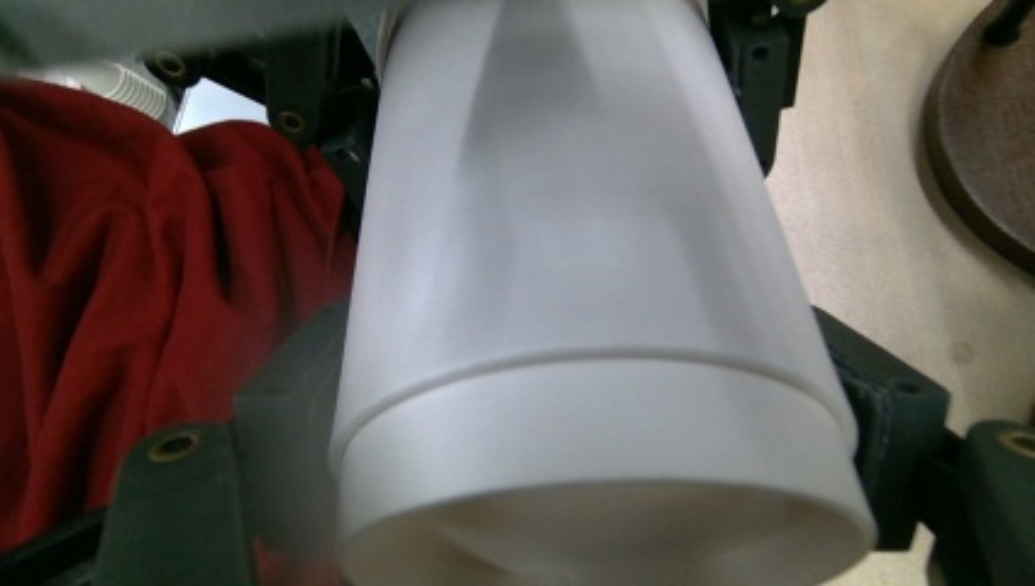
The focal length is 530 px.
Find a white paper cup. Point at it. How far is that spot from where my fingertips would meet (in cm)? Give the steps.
Where the fingertips would meet: at (558, 323), depth ≈ 11.2 cm
White paper cup: at (574, 282), depth ≈ 5.3 cm
Ahead = object depth - fingertip depth = 5.3 - 11.2 = -5.9 cm
Right of the fingertips ≈ -0.3 cm
Down from the fingertips ≈ -0.8 cm
Total distance = √(ahead² + right² + down²) = √((-5.9)² + (-0.3)² + (-0.8)²) = 6.0 cm
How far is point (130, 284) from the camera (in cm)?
23.6
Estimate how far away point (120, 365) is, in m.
0.219
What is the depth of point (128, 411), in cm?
21.5
